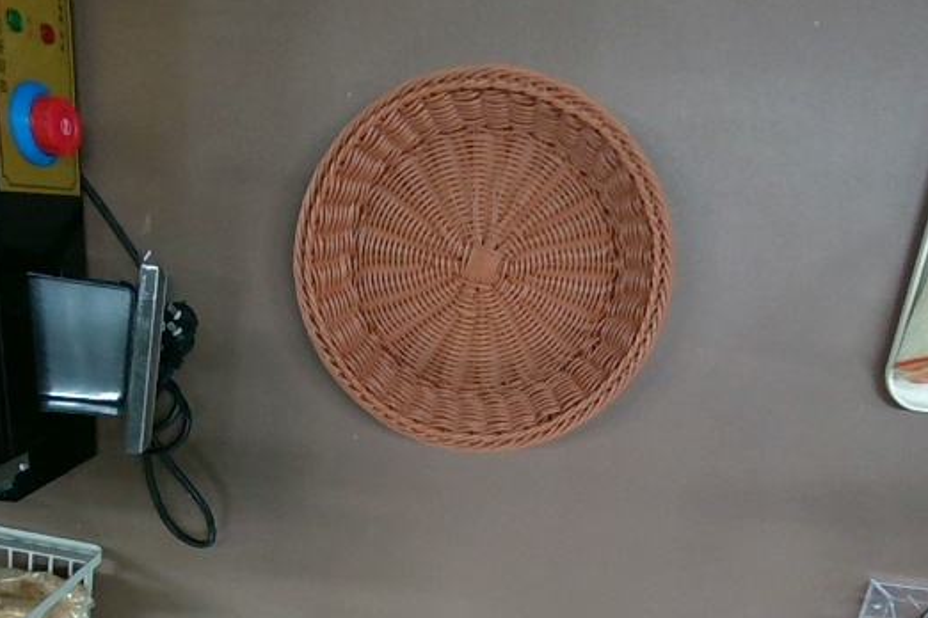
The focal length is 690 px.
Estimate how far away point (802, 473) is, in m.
0.628
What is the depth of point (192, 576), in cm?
66.9
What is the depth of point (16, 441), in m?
0.534
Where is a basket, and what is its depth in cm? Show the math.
Location: (486, 249)
Edges: (483, 66), (483, 448)
Apparent size = 448 - 66 = 382 px
Real size ~ 29.5 cm
Depth = focal length * real size / apparent size = 690 * 29.5 / 382 = 53.3 cm
